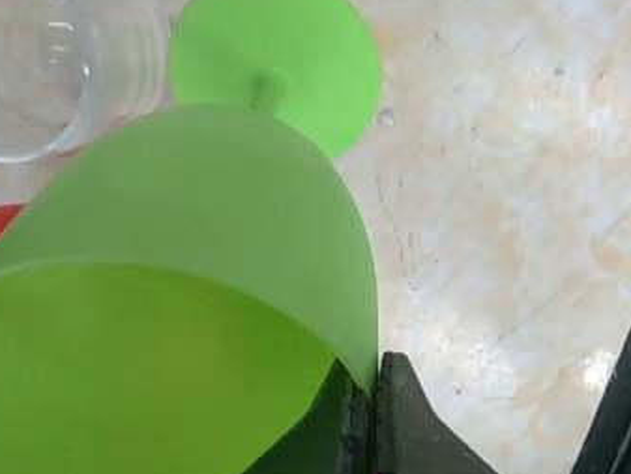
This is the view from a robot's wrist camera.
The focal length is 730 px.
With the surface at (49, 289) as zero, what's the depth of the surface at (358, 42) in millimetres? No need to be exact. 80
With the surface at (281, 223) as zero, what's the depth of the surface at (122, 340) in millimetres? No need to be exact. 42
With the surface at (107, 459) as zero, what's the depth of the surface at (484, 152) in millimetres? No need to be exact. 226
Is the surface at (360, 109) less than 100 millimeters away from where the picture was taken? Yes or no? No.
The surface at (360, 109) to the surface at (281, 223), how far in millimetres? No need to be exact. 135
Distance, the surface at (107, 459) to the surface at (484, 152) in millimetres? No need to be exact. 278
Please estimate how far the surface at (122, 340) lies from the surface at (49, 289). Give it in millimetres. No need to be exact. 21
